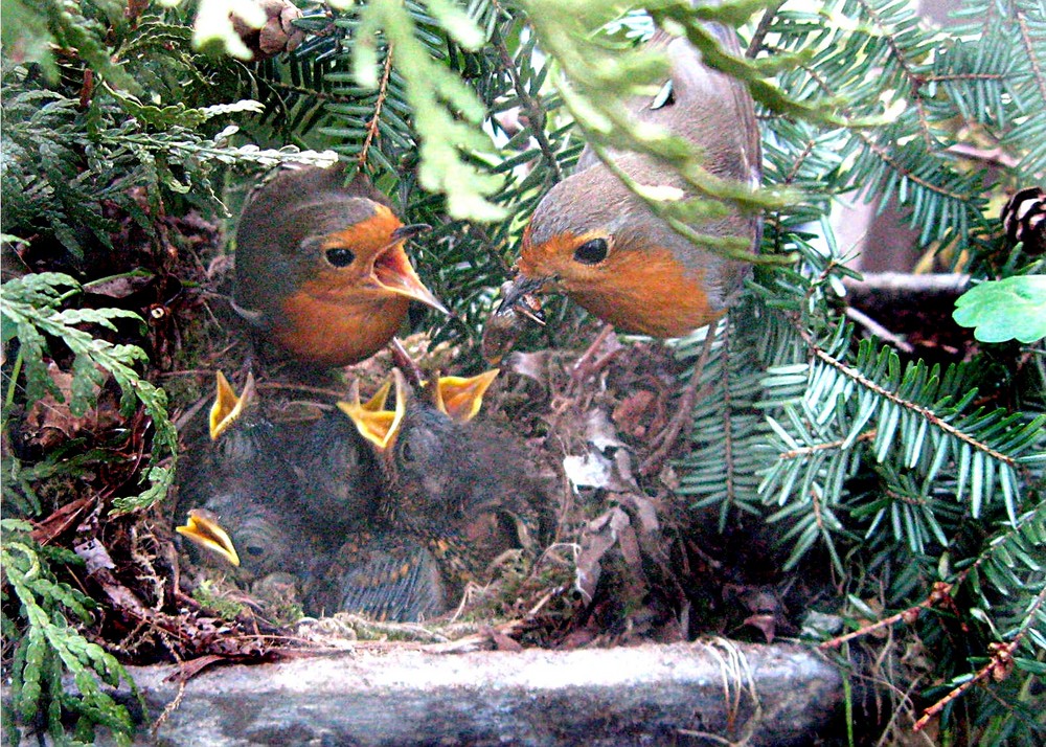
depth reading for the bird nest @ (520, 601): 34.4 cm
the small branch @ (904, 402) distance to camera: 33.1 cm
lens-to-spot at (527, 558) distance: 35.6 cm
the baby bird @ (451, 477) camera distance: 37.9 cm
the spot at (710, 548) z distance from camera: 36.6 cm
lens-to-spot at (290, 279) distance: 34.9 cm
